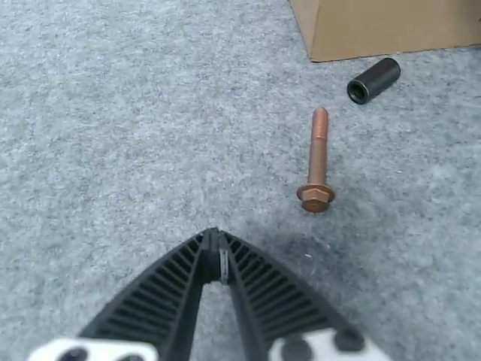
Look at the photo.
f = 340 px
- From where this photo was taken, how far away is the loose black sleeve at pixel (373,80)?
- 225 mm
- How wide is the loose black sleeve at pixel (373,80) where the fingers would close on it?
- 18 mm
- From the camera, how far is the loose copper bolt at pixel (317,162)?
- 201 mm
